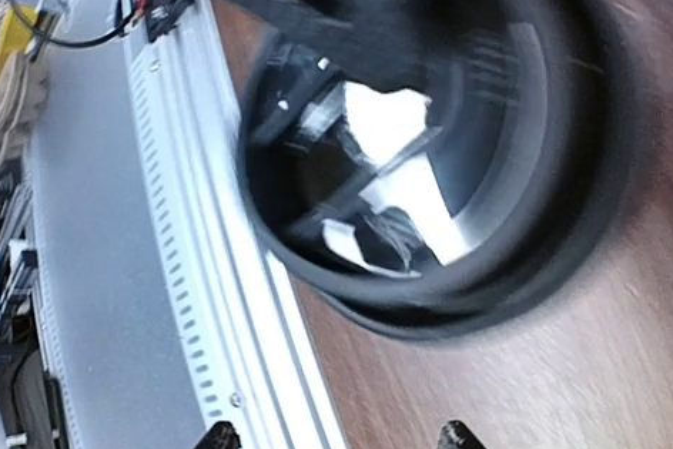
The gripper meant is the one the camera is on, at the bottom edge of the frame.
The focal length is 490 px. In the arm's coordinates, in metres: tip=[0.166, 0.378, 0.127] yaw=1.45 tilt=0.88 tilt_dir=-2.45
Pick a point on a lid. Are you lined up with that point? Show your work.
Lid: pixel (466, 121)
Where the gripper would land if lowered vertically: (528, 351)
Gap right in the picture ≈ 0.034 m (as if seen from straight overhead; perspective puts the point's pixel left of the landing spot)
Gap up in the picture ≈ 0.061 m
Picture right, in the arm's axes = (cos(yaw), sin(yaw)) = (cos(1.45), sin(1.45)) = (0.121, 0.993)
Picture up, in the arm's axes = (-sin(yaw), cos(yaw)) = (-0.993, 0.121)
Move = gap right · picture right + gap up · picture up = 0.034 · (0.121, 0.993) + 0.061 · (-0.993, 0.121) = (-0.056, 0.041) m
Goal = tip + move = (0.166, 0.378) + (-0.056, 0.041) = (0.110, 0.419) m
Distance to move = √((-0.056)² + 0.041²) = 0.069 m
Lined up (within 0.02 m)? 0.069 ≥ 0.02, so no
